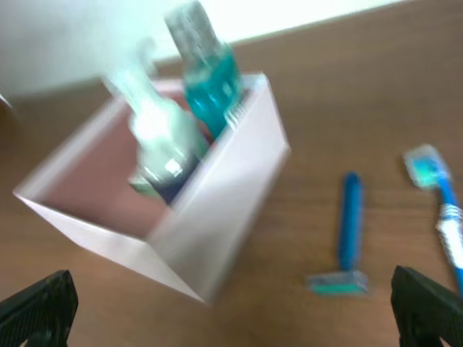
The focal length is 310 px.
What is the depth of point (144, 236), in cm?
33.5
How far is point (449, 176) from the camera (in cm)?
25.5
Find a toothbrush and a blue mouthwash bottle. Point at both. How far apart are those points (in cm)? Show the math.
Toothbrush: at (428, 172), depth ≈ 25.0 cm
Blue mouthwash bottle: at (212, 78), depth ≈ 24.4 cm
Gap across the image ≈ 18.8 cm
Depth gap = 25.0 - 24.4 = 0.6 cm
Distance = √(gap across the image² + depth gap²) = √(18.8² + 0.6²) = 18.8 cm
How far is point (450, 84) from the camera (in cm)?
32.7
